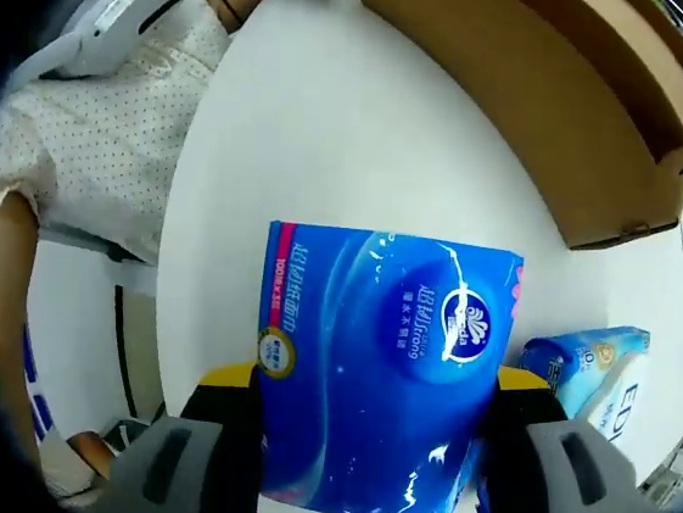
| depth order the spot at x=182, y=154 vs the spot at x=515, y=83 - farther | The spot at x=182, y=154 |
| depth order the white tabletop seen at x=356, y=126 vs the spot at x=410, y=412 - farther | The white tabletop seen at x=356, y=126 |
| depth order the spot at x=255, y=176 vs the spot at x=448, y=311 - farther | The spot at x=255, y=176 |
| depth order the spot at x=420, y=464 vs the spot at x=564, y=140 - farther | The spot at x=564, y=140 |
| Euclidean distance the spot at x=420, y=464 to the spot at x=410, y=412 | 2.4 centimeters |
